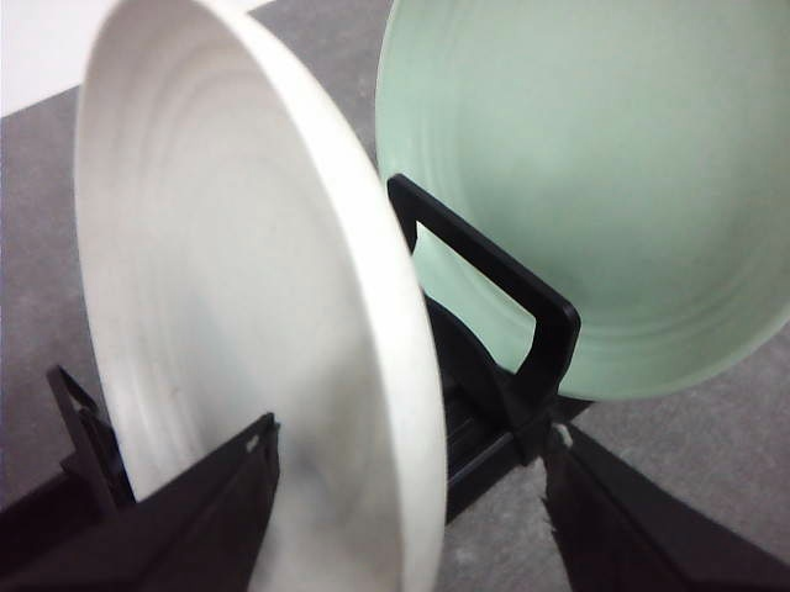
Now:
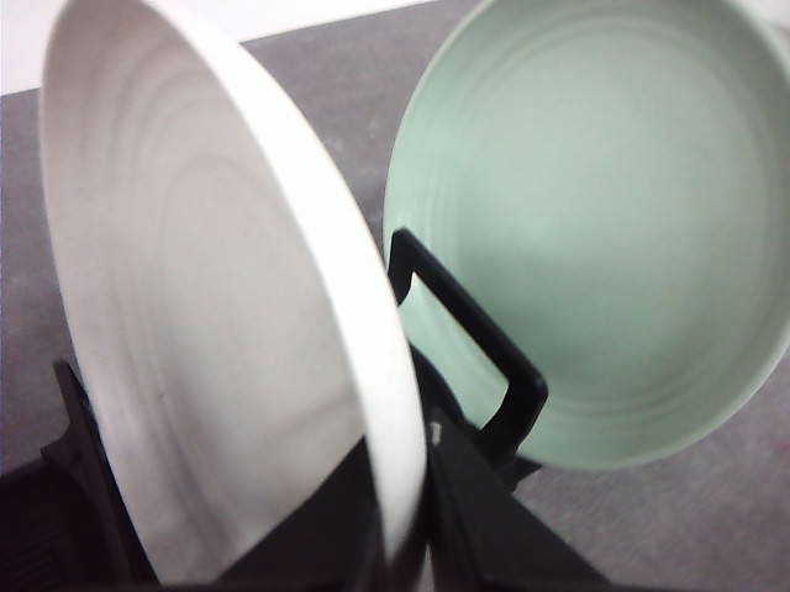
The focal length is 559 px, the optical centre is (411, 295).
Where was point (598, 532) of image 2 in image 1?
[663, 465]
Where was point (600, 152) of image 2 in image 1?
[601, 39]
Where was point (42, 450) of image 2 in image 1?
[62, 464]
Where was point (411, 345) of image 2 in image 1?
[427, 299]
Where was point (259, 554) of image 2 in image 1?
on the gripper
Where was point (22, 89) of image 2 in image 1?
[8, 113]
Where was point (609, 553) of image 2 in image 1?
[679, 486]
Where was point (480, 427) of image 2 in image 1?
[515, 370]
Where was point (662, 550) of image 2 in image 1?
[739, 475]
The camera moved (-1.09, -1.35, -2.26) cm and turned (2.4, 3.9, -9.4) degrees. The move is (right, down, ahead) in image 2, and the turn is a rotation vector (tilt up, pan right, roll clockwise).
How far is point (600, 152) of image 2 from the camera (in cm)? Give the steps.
Same point in image 1: (601, 39)
Lens distortion: small
With the camera's turn undone = (601, 39) rotated by (-2.4, -3.9, 9.4) degrees = (592, 102)
Disparity in y = 102 − 152 = -50 px
Pixels from centre = 102 − 295 = -193 px
Depth = (focal length × move down − pixels from centre × move ahead) / disparity = (559 × (-1.35) − (-193) × (-2.26)) / (-50) = (-754.65 − 436.18) / (-50) = -1190.83 / (-50) = 23.8 cm
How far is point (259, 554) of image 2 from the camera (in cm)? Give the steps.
Same point in image 1: it moves with the camera, so can't triangulate
Estimated depth ≈ 7.4 cm
